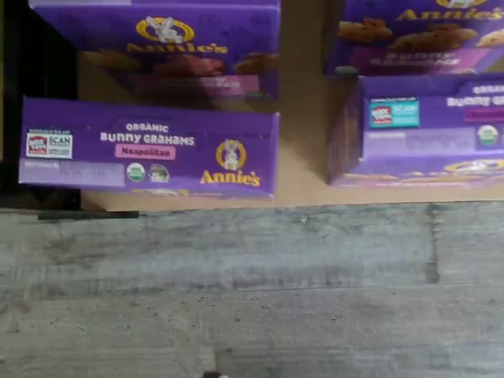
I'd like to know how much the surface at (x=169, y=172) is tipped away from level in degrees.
around 10°
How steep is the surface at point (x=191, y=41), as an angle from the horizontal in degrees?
around 89°
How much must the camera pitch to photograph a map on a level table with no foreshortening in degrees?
around 7°
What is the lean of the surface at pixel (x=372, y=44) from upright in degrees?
around 2°
